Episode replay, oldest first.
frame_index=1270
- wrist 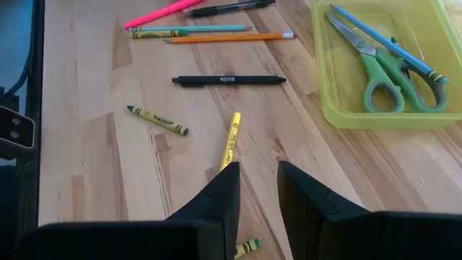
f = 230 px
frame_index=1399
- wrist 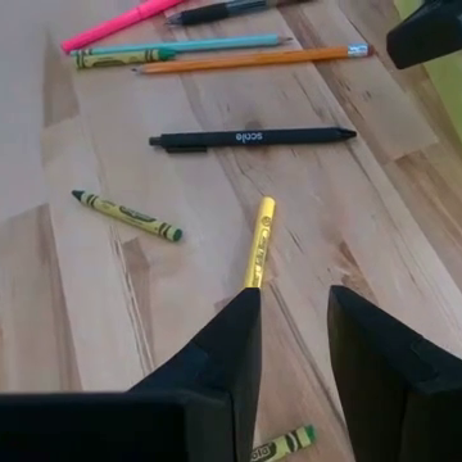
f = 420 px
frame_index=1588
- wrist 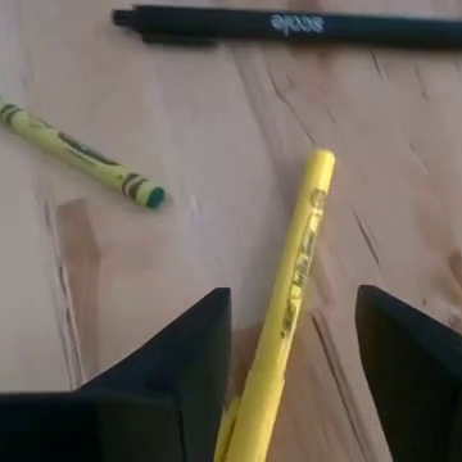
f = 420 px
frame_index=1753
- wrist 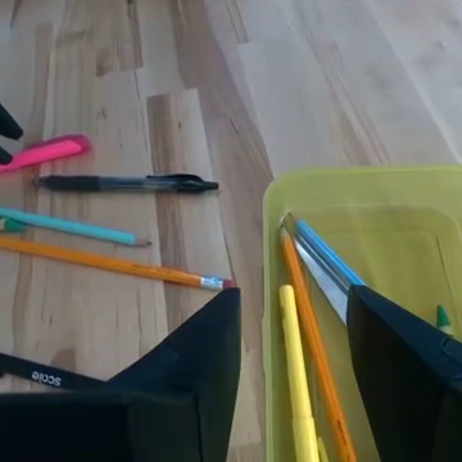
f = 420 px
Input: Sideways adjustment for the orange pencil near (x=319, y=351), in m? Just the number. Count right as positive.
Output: 0.028
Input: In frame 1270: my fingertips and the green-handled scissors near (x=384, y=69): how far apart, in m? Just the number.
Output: 0.250
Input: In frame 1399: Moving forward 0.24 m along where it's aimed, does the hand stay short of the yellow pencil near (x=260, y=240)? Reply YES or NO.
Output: NO
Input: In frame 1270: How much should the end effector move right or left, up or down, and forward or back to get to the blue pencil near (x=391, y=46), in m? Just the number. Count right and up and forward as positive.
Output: [0.173, 0.054, 0.193]
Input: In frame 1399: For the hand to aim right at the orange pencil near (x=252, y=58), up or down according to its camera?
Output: up
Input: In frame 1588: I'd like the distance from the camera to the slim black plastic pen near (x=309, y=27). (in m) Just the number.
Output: 0.148
